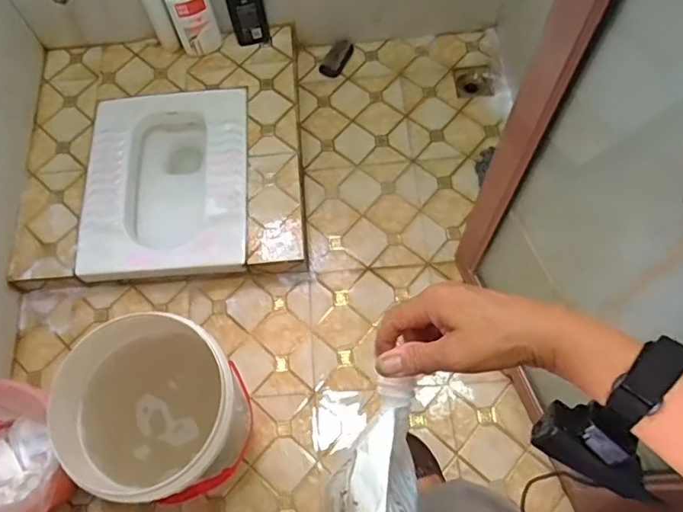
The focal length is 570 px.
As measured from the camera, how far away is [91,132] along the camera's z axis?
1482 millimetres

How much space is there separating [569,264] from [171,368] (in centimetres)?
71.7

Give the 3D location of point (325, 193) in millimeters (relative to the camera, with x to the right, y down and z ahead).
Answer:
(-44, -165, 1484)

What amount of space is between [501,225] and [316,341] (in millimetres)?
518

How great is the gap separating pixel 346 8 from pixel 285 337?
1.09 m

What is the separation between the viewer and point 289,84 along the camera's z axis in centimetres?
150.5

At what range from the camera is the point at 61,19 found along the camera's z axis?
1505mm

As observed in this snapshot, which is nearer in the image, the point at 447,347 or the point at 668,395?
the point at 668,395

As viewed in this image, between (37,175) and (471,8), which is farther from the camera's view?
(471,8)

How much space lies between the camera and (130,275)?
1.38 m

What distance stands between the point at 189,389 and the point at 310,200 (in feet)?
2.03

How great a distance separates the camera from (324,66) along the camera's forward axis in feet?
5.32

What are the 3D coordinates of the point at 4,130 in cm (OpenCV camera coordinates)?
(-83.3, -31.0, 136.4)

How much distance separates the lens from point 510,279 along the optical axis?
3.612 ft

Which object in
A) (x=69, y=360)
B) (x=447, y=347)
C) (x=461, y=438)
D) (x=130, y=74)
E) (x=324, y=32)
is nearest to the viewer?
(x=447, y=347)

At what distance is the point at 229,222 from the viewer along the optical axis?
4.517 ft

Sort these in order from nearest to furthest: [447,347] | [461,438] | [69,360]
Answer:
[447,347], [69,360], [461,438]

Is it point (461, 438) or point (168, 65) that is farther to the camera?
point (168, 65)

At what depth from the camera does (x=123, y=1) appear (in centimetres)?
150.4

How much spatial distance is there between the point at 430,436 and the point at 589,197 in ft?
2.14

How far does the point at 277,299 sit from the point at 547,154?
737 millimetres

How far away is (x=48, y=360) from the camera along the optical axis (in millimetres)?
1322

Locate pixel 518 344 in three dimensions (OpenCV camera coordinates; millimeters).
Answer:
(118, 59, 384)
